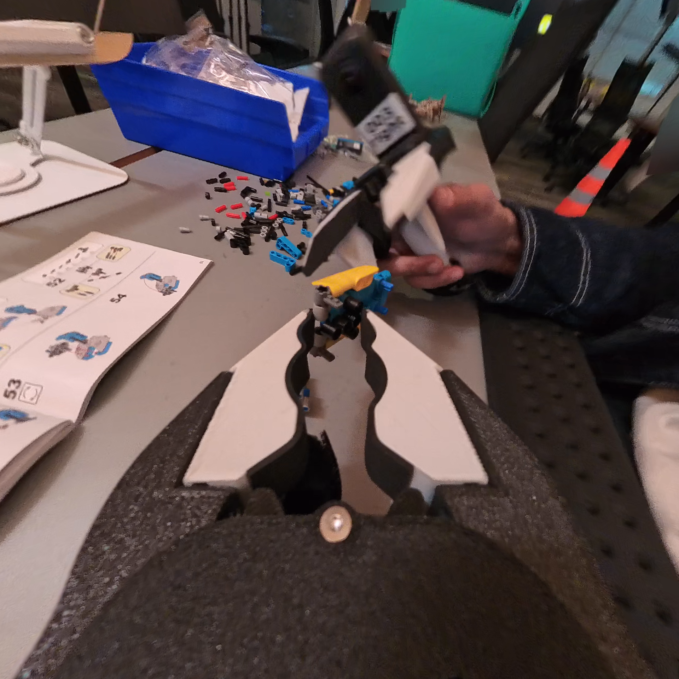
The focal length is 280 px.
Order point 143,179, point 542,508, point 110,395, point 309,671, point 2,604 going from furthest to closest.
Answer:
point 143,179
point 110,395
point 2,604
point 542,508
point 309,671

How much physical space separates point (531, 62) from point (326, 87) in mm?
1042

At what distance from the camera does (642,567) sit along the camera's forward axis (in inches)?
6.39

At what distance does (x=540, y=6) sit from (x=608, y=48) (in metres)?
1.37

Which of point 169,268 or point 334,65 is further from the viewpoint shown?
point 169,268

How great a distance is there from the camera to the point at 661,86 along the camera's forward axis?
361.1 cm

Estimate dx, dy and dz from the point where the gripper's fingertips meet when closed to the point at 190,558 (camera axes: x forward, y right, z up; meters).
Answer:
(-0.106, -0.025, -0.051)

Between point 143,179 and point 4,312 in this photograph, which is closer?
point 4,312

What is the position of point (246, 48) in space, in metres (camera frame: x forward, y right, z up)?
(3.123, -1.022, 3.193)

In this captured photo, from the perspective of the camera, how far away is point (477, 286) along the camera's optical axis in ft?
1.09

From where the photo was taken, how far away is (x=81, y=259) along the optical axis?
0.871ft

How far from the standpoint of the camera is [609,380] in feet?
0.97

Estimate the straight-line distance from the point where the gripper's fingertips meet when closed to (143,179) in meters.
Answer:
0.40

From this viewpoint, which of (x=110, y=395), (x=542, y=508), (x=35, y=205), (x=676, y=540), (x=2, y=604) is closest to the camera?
(x=542, y=508)

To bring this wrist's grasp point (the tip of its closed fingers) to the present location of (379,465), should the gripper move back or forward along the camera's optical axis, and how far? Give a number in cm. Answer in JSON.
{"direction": "back", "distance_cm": 7.9}

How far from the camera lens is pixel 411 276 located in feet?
0.84

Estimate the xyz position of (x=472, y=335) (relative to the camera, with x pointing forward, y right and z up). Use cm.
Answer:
(29.7, 13.8, 0.4)

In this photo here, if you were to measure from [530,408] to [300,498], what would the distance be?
18.5 cm

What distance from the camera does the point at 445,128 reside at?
7.40 inches

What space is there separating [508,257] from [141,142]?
557 millimetres

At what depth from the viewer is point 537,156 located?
149.11 inches

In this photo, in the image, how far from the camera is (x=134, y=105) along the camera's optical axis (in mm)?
408

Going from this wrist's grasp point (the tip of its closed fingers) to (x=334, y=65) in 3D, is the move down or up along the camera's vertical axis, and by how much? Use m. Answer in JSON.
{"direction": "up", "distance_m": 0.184}

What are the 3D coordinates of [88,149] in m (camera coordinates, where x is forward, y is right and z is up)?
(0.410, -0.362, 0.274)

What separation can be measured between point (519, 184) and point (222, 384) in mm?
3810

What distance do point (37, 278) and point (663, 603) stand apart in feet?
1.57

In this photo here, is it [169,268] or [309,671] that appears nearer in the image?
[309,671]
